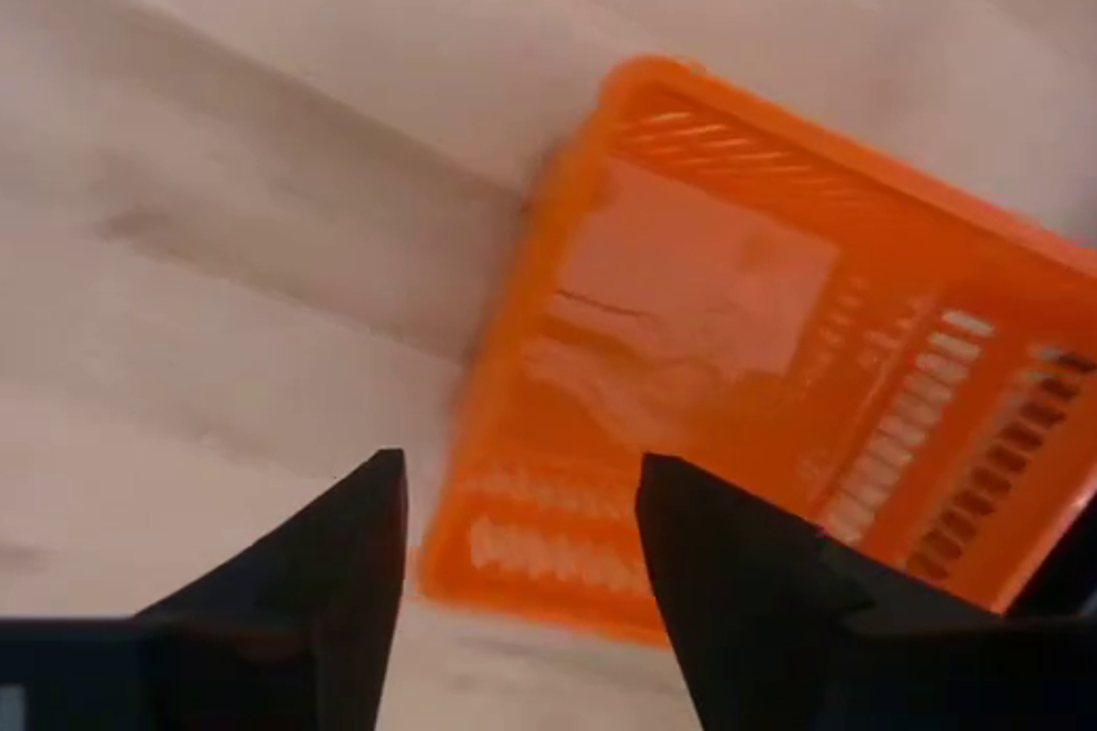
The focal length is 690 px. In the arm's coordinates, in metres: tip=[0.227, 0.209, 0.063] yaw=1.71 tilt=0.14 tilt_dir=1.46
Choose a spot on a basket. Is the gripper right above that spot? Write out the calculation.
Basket: at (787, 318)
Where the gripper would land: (501, 393)
Error right in the image ≈ 0.094 m
Error up in the image ≈ -0.006 m (as if seen from straight overhead; perspective puts the point's pixel above the landing spot)
Image right, in the arm's axes = (cos(yaw), sin(yaw)) = (cos(1.71), sin(1.71)) = (-0.139, 0.990)
Image up, in the arm's axes = (-sin(yaw), cos(yaw)) = (-0.990, -0.139)
Move = error right × image right + error up × image up = 0.094 × (-0.139, 0.990) + (-0.006) × (-0.990, -0.139) = (-0.007, 0.094) m
Target = tip + move = (0.227, 0.209) + (-0.007, 0.094) = (0.220, 0.303) m
Length of the move = √((-0.007)² + 0.094²) = 0.094 m
Lined up (within 0.02 m)? 0.094 ≥ 0.02, so no
